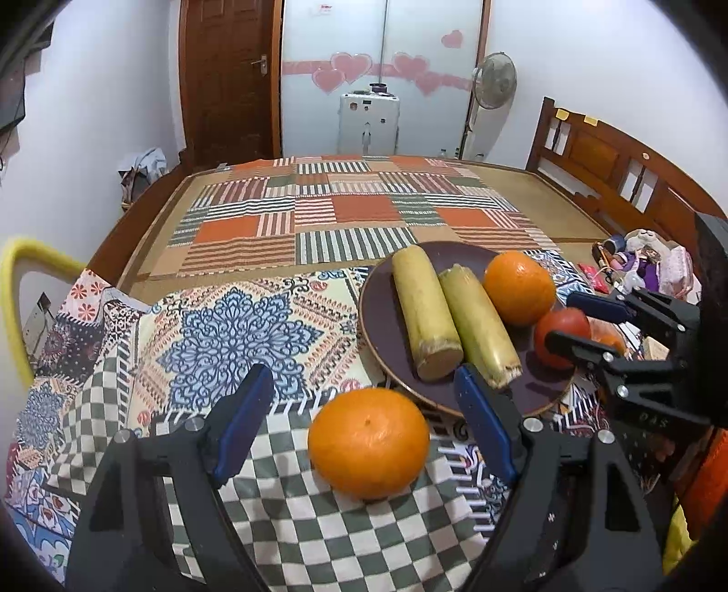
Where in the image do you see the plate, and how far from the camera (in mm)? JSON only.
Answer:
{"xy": [372, 319], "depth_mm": 206}

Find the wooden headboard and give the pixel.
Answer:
(605,167)

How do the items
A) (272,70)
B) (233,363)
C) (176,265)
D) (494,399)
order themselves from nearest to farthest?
(494,399) → (233,363) → (176,265) → (272,70)

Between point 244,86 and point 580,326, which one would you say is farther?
point 244,86

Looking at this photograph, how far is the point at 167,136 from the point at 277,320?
2589 millimetres

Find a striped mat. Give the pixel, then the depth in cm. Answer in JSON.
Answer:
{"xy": [346, 219], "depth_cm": 72.7}

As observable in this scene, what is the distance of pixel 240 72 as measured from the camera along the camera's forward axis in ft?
5.433

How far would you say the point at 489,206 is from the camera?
892 millimetres

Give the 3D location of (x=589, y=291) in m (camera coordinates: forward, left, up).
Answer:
(0.282, -0.298, 0.004)

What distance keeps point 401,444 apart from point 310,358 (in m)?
0.105

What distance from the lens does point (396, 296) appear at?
234 millimetres

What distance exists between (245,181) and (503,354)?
101.6 cm

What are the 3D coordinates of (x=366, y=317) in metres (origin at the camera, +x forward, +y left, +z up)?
(0.206, -0.001, -0.017)

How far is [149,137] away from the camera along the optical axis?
1.381 m

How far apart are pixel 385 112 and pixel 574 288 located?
1.559 m

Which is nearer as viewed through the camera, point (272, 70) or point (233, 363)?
point (233, 363)

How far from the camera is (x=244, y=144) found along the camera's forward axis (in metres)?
2.144

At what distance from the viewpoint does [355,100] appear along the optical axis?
1.365m

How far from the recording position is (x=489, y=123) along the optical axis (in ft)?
5.508

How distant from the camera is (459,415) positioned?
5.85 inches
